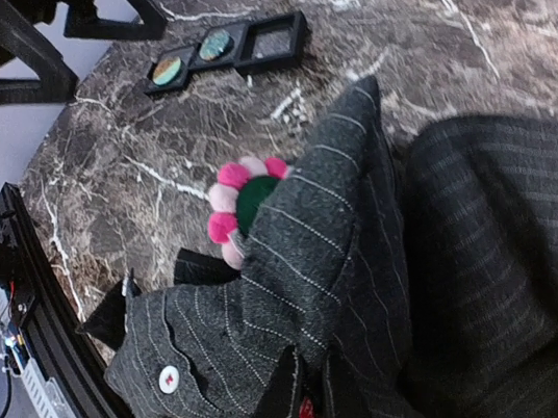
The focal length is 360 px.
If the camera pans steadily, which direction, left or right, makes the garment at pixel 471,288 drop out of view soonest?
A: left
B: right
A: left
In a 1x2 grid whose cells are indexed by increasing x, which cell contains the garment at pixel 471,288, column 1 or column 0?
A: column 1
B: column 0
A: column 1
